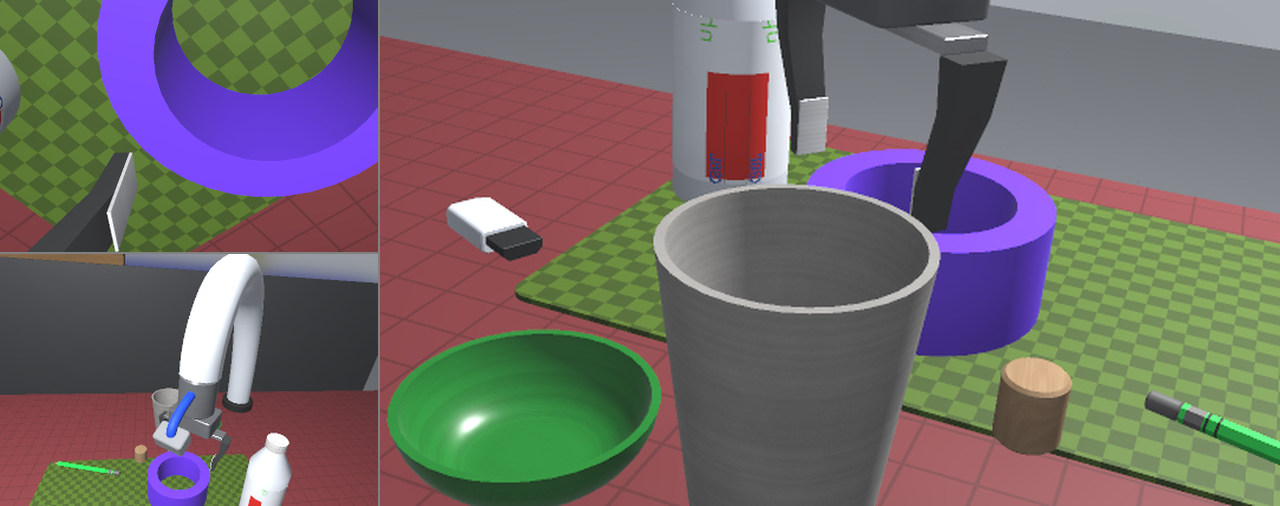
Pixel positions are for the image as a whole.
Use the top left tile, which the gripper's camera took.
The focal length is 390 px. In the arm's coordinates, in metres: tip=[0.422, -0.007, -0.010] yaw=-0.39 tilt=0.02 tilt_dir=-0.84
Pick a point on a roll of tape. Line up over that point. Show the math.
Roll of tape: pixel (319, 110)
Going straight down, the gripper lands at: (253, 86)
Error right in the picture ≈ 0.024 m
Error up in the picture ≈ 0.002 m
Picture right, in the arm's axes = (cos(yaw), sin(yaw)) = (cos(-0.39), sin(-0.39)) = (0.925, -0.380)
Picture up, in the arm's axes = (-sin(yaw), cos(yaw)) = (0.380, 0.925)
Move = error right × picture right + error up × picture up = 0.024 × (0.925, -0.380) + 0.002 × (0.380, 0.925) = (0.023, -0.007) m
New position = tip + move = (0.422, -0.007) + (0.023, -0.007) = (0.445, -0.014) m
Distance to move = √(0.023² + (-0.007)²) = 0.024 m
Lined up before the move (within 0.02 m)? 0.024 ≥ 0.02, so no
